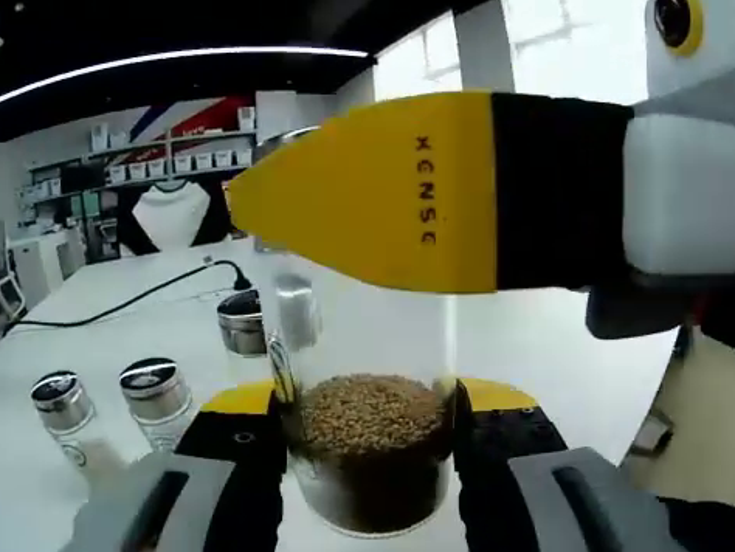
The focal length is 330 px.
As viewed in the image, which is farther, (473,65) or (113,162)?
(113,162)

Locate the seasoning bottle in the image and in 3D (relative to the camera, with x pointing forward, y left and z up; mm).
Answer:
(365, 444), at (85, 1, -48)

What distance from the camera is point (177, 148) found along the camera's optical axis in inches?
159.03

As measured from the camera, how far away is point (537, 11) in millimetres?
1665

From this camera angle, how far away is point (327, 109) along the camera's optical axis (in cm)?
498.6

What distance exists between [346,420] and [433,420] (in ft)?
0.084

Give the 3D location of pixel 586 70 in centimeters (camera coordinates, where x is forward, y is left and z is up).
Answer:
(155.9, -155.9, 138.8)

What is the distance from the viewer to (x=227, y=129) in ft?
14.345

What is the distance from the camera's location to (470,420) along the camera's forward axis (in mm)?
89

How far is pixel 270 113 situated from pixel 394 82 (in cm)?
216.7

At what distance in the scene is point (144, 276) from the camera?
686mm

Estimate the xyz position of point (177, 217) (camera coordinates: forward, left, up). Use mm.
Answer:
(1069, 719, 201)

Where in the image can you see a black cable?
(144, 292)

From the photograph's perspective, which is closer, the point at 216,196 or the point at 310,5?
the point at 216,196

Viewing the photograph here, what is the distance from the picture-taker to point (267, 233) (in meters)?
0.053

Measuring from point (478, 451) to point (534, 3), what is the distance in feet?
9.783

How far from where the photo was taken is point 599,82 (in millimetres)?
1515

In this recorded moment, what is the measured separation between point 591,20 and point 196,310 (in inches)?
106.98
